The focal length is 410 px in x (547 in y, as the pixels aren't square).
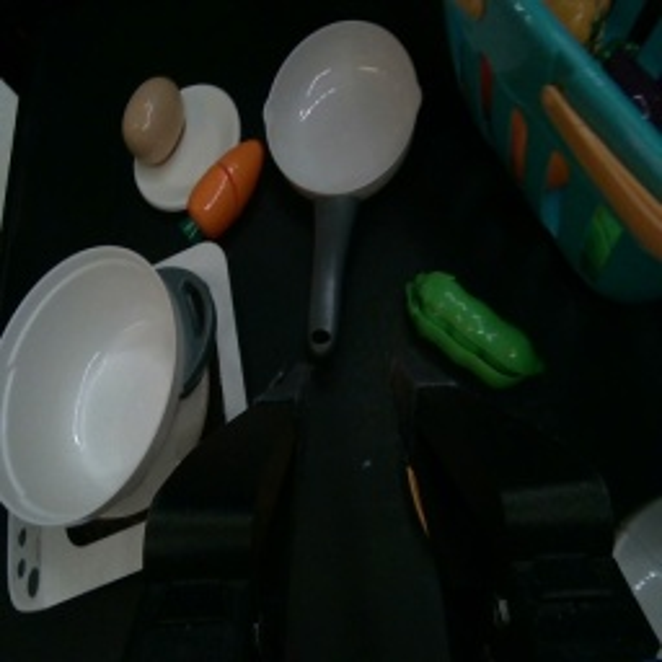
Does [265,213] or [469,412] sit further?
[265,213]

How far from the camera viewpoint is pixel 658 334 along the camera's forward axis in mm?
269

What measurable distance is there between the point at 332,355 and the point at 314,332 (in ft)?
0.104

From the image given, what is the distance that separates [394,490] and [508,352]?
0.330ft

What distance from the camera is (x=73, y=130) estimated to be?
0.445m

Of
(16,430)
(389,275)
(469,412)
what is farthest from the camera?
(389,275)

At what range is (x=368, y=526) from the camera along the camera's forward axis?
26.9 cm

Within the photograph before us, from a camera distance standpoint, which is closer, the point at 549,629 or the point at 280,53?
the point at 549,629

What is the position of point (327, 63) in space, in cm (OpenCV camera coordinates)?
(-0.3, -18.0, 36.1)

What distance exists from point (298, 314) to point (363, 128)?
0.133 metres

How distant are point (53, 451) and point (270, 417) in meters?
0.231

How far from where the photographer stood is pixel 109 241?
0.387 meters

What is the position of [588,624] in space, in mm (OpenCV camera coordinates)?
(41, 35, 64)

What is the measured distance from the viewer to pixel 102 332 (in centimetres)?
28.3

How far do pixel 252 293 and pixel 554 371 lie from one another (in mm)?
232

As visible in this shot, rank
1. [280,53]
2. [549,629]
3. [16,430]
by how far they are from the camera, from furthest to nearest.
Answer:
[280,53] > [16,430] > [549,629]

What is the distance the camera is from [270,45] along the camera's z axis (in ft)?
1.388

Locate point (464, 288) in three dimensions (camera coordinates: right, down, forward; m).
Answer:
(0.100, -0.025, 0.305)

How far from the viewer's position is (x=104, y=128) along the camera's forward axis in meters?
0.436

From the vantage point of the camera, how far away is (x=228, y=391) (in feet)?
0.915

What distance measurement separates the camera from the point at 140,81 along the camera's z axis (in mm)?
447

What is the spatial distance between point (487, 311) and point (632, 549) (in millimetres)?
131

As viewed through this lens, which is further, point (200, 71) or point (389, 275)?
point (200, 71)
